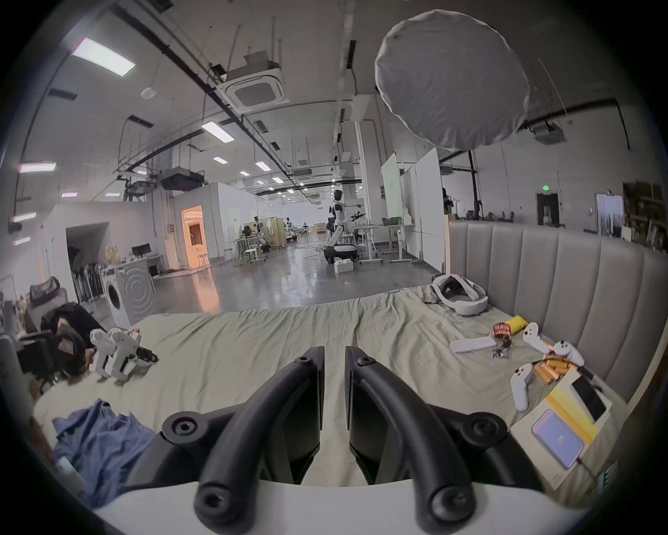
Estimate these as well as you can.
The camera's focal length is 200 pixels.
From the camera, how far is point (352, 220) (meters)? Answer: It's about 3.973 m away.
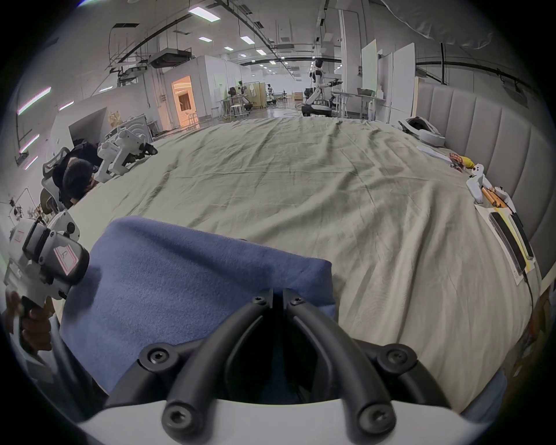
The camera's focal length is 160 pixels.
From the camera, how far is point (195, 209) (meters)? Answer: It's about 0.210 m away.
